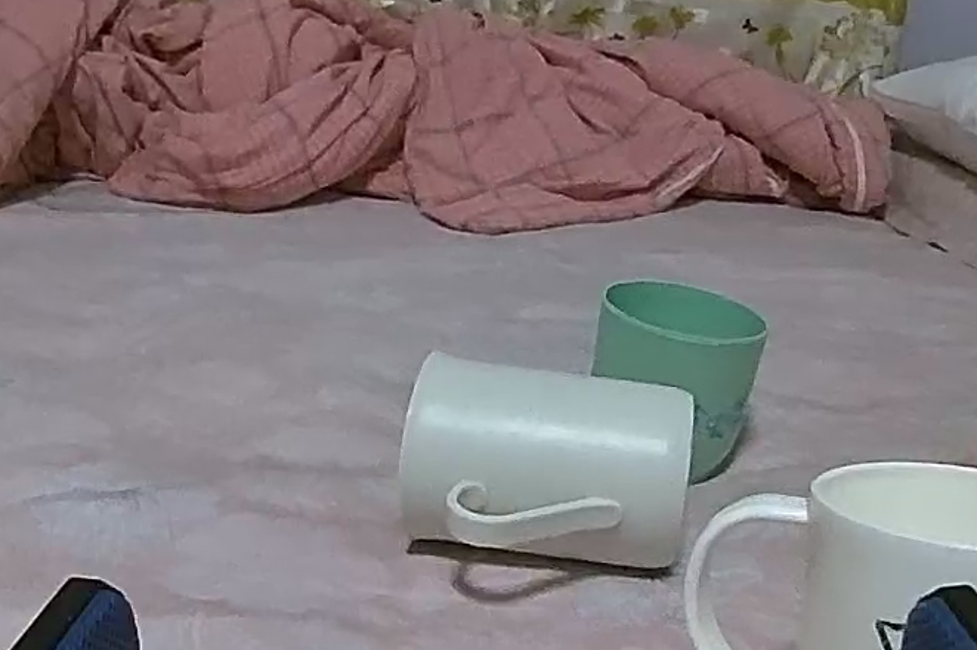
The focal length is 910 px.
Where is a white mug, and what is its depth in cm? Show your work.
Pixel: (513, 461)
Edges: (402, 442), (687, 479)
Span in pixels = √((687 - 402)² + (479 - 442)²) = 287 px
Physical span ≈ 11.1 cm
Depth = focal length × physical span / span in pixels = 910 × 11.1 / 287 = 35.2 cm
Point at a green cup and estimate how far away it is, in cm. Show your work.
Pixel: (693, 341)
Edges: (594, 358), (747, 398)
Span in pixels = √((747 - 594)² + (398 - 358)²) = 158 px
Physical span ≈ 8.2 cm
Depth = focal length × physical span / span in pixels = 910 × 8.2 / 158 = 47.2 cm
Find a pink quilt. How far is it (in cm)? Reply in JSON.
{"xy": [275, 95], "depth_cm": 110.1}
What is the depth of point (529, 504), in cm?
34.2
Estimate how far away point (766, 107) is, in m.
1.270
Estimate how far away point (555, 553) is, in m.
0.357
